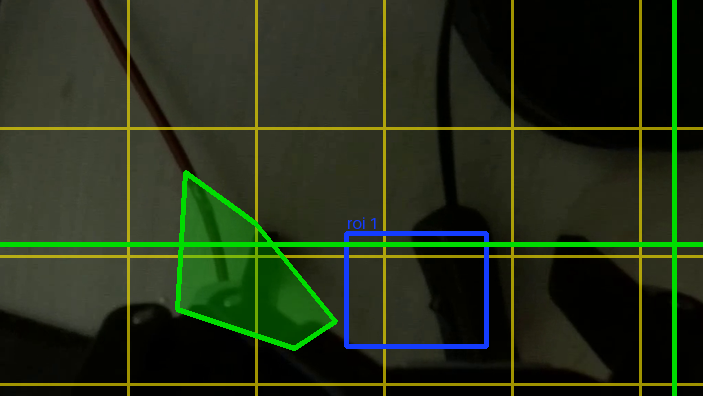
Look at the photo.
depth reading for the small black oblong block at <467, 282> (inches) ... 5.5
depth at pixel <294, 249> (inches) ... 6.0
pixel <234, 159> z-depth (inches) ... 5.7
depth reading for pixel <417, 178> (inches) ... 5.9
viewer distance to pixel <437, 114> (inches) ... 5.7
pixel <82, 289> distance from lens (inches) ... 6.0
